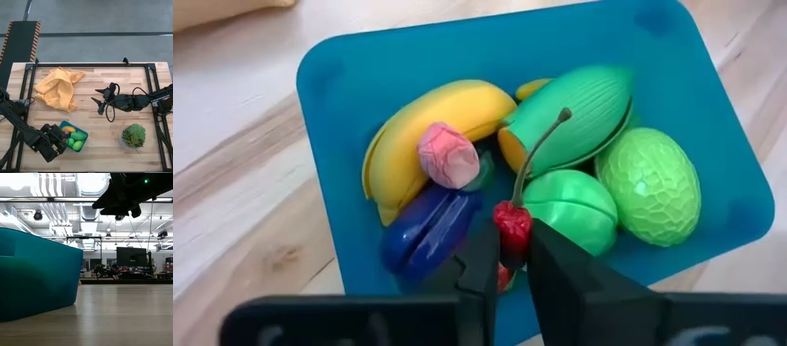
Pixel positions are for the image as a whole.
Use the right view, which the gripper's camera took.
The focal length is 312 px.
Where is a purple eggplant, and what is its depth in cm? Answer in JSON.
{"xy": [424, 231], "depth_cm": 16.5}
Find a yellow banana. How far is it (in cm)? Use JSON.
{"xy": [432, 114], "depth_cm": 17.0}
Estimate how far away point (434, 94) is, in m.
0.175
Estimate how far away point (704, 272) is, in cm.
26.7
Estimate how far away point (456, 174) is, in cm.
16.1
